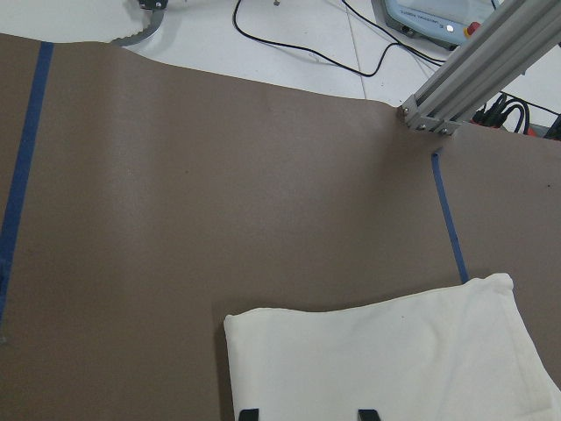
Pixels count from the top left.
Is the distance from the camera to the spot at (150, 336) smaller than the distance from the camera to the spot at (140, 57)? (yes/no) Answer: Yes.
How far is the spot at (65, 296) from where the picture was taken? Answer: About 27.7 cm.
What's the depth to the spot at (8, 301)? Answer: 26.4 cm.
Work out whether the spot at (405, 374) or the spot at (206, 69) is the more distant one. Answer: the spot at (206, 69)
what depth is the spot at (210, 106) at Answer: Roughly 38.7 cm.
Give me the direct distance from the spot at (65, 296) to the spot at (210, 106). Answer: I get 20.8 cm.
